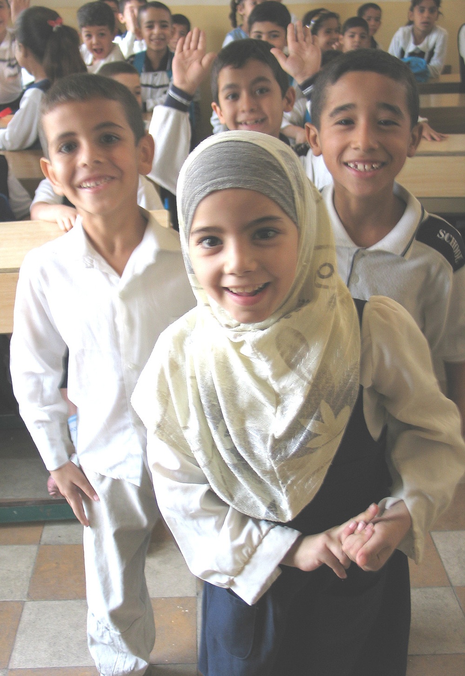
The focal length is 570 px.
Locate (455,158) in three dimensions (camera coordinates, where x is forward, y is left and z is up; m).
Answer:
(2.46, -0.97, 0.78)

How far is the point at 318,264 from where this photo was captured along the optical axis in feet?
2.63

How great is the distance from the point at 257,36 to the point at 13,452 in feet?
9.25

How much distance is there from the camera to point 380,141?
1.13m

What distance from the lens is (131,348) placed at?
3.84ft

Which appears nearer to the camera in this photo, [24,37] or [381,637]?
[381,637]

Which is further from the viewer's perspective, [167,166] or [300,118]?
[300,118]

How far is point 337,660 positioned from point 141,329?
2.33ft

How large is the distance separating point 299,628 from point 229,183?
0.76m

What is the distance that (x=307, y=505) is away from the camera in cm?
91

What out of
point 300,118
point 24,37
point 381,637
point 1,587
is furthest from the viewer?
point 300,118

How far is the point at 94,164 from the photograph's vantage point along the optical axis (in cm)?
110

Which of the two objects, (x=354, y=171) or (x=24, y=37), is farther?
(x=24, y=37)

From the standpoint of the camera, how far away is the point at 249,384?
823 mm

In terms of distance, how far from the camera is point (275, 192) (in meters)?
0.75

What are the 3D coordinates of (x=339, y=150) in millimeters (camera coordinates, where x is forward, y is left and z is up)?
(1172, -221, 385)

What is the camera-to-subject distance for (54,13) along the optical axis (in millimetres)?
3279

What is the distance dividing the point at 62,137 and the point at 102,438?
2.04ft

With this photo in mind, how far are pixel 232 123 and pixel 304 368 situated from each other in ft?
3.92

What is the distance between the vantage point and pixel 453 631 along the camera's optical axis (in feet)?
5.18

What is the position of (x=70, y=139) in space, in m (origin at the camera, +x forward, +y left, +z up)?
(1.12, 0.32, 0.39)

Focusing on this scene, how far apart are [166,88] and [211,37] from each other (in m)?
4.10

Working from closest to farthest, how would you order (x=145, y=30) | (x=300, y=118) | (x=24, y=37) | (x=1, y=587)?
1. (x=1, y=587)
2. (x=24, y=37)
3. (x=300, y=118)
4. (x=145, y=30)
